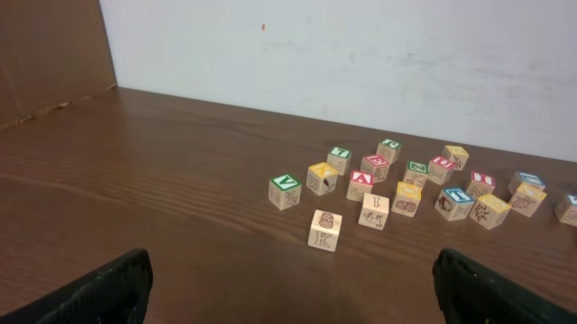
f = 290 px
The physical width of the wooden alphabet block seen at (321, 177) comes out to thirty-nine millimetres.
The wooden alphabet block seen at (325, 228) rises thirty-one millimetres from the table.
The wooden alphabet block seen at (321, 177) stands thirty-two millimetres high.
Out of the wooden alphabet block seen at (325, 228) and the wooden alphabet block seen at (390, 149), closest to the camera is the wooden alphabet block seen at (325, 228).
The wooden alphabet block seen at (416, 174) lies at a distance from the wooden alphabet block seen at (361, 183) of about ninety-six millimetres.
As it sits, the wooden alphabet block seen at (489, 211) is thirty-one millimetres tall.
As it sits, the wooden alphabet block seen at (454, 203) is thirty-one millimetres tall.
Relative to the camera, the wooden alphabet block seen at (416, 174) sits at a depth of four hundred nineteen millimetres.
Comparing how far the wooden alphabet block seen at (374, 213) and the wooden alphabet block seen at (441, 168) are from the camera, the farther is the wooden alphabet block seen at (441, 168).
